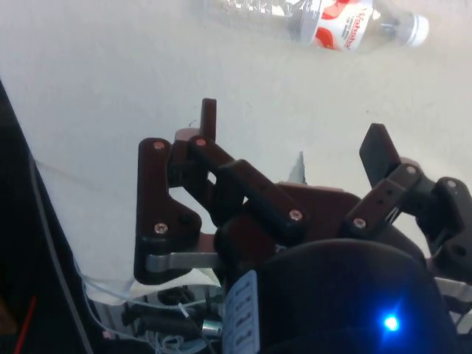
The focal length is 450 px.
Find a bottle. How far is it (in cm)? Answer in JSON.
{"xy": [338, 25], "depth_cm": 43.6}
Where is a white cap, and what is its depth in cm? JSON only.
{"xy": [420, 31], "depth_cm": 45.9}
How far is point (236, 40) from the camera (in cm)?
50.9
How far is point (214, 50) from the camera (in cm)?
51.8
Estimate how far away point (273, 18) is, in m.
0.49
